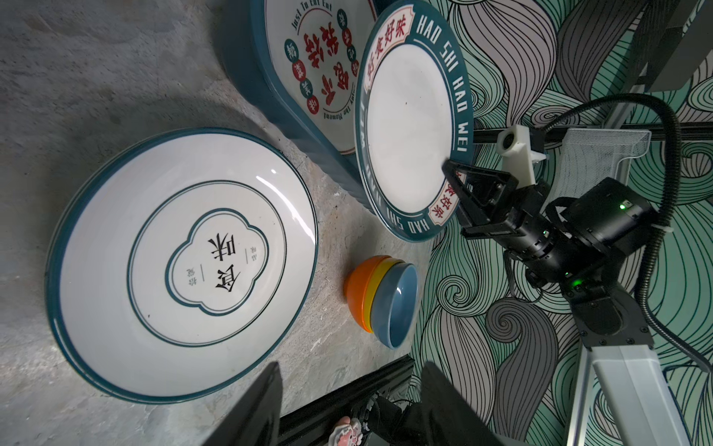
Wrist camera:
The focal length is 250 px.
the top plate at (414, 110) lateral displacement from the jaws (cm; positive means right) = 6.8
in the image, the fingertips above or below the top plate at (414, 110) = below
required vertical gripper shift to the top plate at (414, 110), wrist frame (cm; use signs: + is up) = 7.5
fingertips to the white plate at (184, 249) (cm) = 16.3
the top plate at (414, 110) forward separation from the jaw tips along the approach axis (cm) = 21.4
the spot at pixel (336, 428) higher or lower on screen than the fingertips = lower
